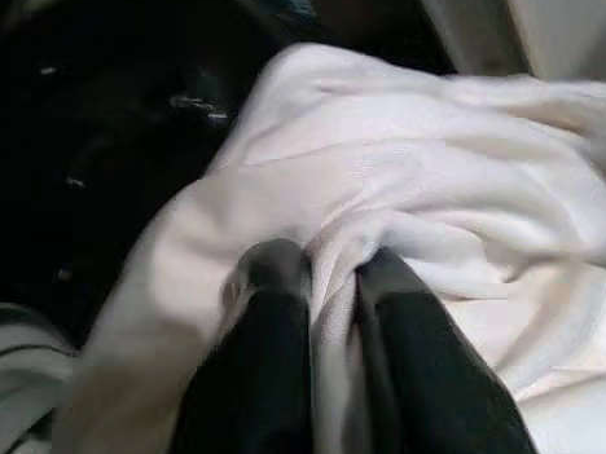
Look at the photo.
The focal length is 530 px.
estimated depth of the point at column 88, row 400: 10.6 centimeters.
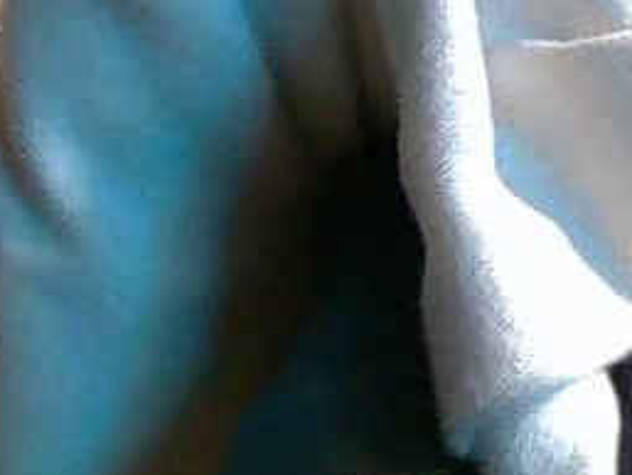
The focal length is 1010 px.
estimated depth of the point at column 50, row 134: 8.4 centimeters.
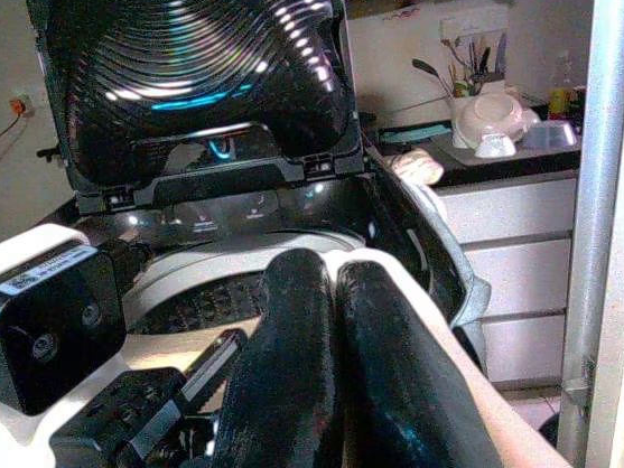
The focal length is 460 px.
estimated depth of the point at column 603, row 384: 31.7 centimeters.
